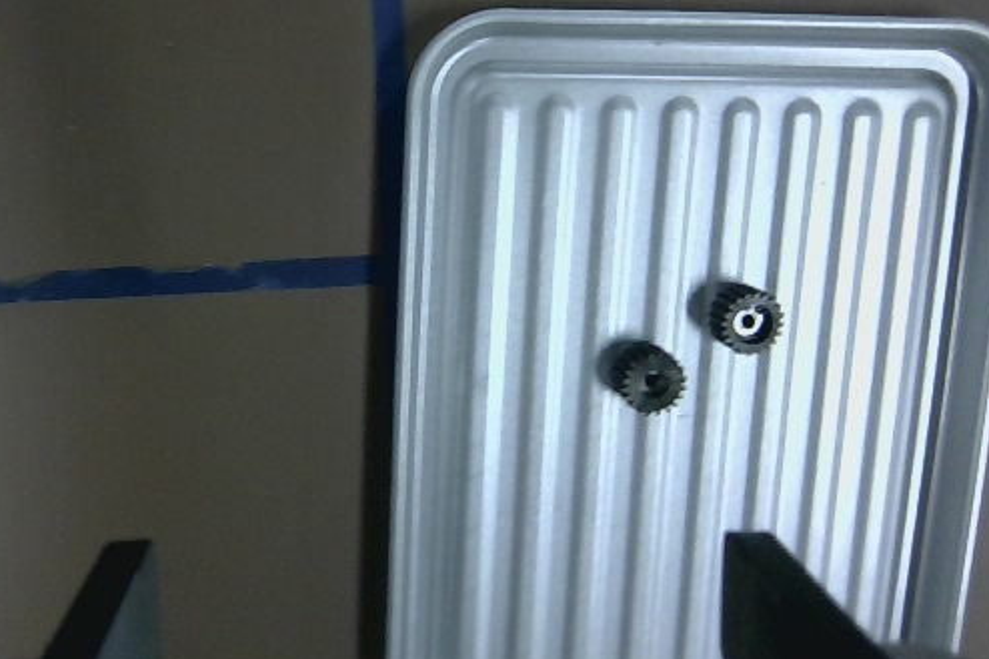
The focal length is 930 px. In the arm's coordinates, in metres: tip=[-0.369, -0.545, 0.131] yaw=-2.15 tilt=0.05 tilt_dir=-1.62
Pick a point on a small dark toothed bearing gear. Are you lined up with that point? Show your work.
Small dark toothed bearing gear: pixel (745, 313)
Spot straight below the gripper: (380, 358)
Gap right in the picture ~ 0.117 m
Gap up in the picture ~ 0.015 m
Picture right, in the arm's axes = (cos(yaw), sin(yaw)) = (cos(-2.15), sin(-2.15)) = (-0.547, -0.837)
Picture up, in the arm's axes = (-sin(yaw), cos(yaw)) = (0.837, -0.547)
Move = gap right * picture right + gap up * picture up = 0.117 * (-0.547, -0.837) + 0.015 * (0.837, -0.547) = (-0.051, -0.106) m
Target = tip + move = (-0.369, -0.545) + (-0.051, -0.106) = (-0.420, -0.651) m
Distance to move = sqrt((-0.051)**2 + (-0.106)**2) = 0.118 m
Lined up (within 0.02 m)? 0.118 >= 0.02, so no
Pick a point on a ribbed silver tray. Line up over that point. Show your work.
Ribbed silver tray: pixel (611, 161)
Spot straight below the gripper: (380, 358)
Gap right in the picture ~ 0.075 m
Gap up in the picture ~ 0.065 m
Picture right, in the arm's axes = (cos(yaw), sin(yaw)) = (cos(-2.15), sin(-2.15)) = (-0.547, -0.837)
Picture up, in the arm's axes = (-sin(yaw), cos(yaw)) = (0.837, -0.547)
Move = gap right * picture right + gap up * picture up = 0.075 * (-0.547, -0.837) + 0.065 * (0.837, -0.547) = (0.013, -0.098) m
Target = tip + move = (-0.369, -0.545) + (0.013, -0.098) = (-0.356, -0.643) m
Distance to move = sqrt(0.013**2 + (-0.098)**2) = 0.099 m
Lined up before the move (within 0.02 m)? 0.099 >= 0.02, so no
